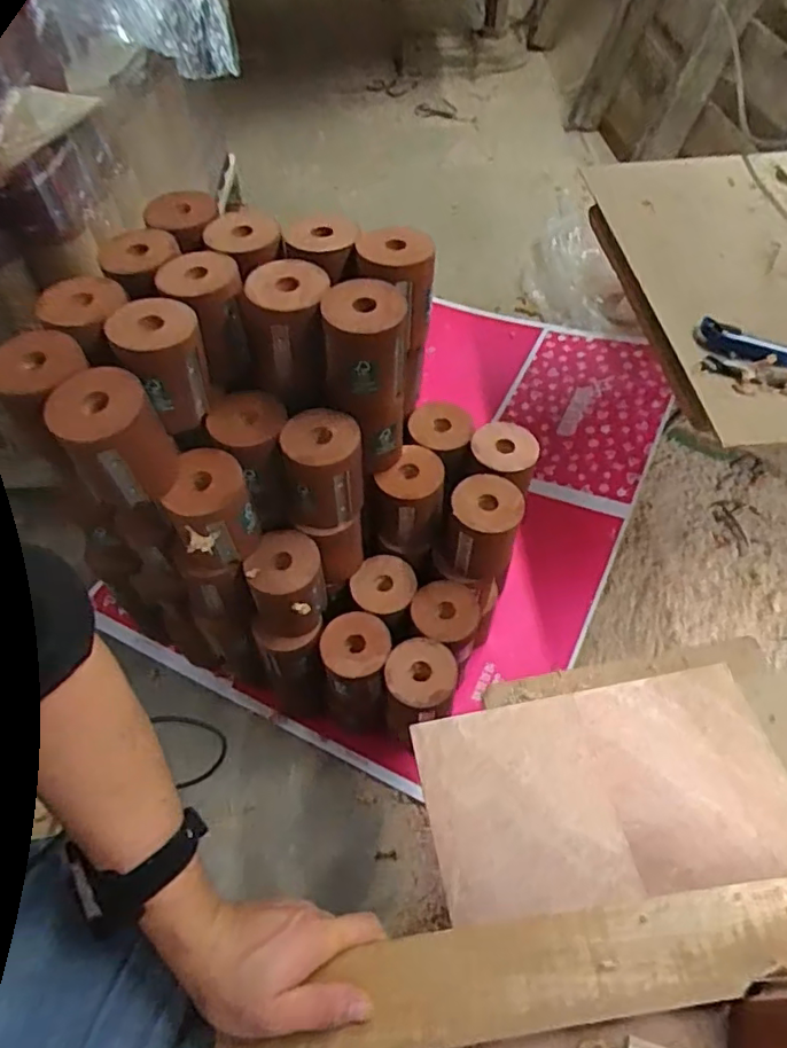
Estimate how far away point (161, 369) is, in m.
0.580
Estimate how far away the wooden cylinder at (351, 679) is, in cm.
79.5
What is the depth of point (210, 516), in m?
0.612
